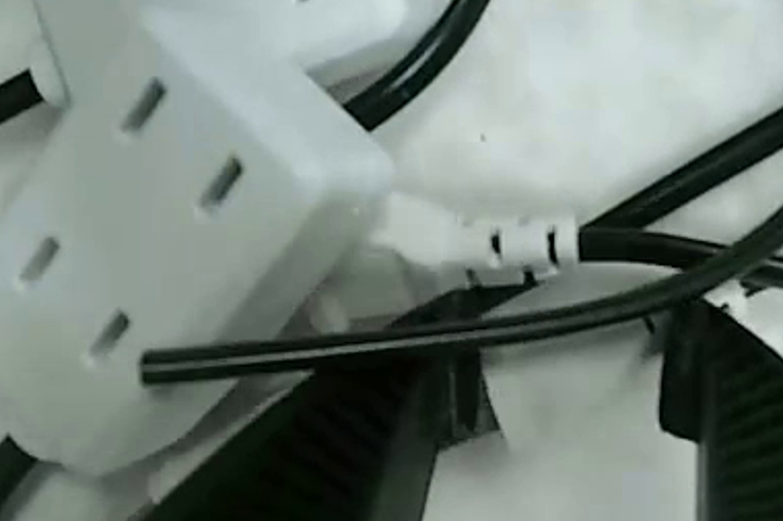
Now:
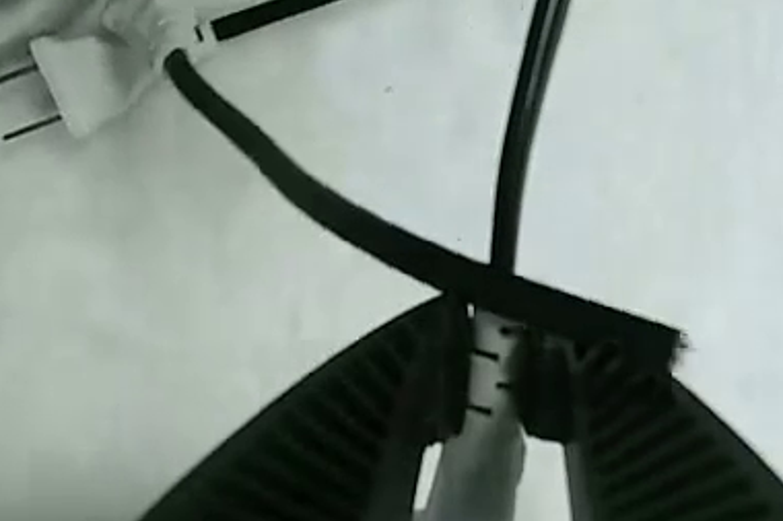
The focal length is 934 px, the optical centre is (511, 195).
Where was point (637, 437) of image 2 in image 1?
on the gripper
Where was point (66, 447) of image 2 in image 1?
out of view
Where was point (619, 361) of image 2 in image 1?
on the gripper
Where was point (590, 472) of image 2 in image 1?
on the gripper
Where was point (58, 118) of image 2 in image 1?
out of view
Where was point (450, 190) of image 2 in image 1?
out of view
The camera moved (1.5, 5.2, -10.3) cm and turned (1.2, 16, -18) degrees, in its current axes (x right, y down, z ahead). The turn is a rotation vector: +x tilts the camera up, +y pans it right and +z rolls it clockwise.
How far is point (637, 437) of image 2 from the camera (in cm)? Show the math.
Same point in image 1: it moves with the camera, so can't triangulate
Depth ≈ 10.4 cm
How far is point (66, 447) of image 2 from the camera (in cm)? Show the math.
Same point in image 1: out of view, so can't triangulate
Depth ≈ 23.3 cm
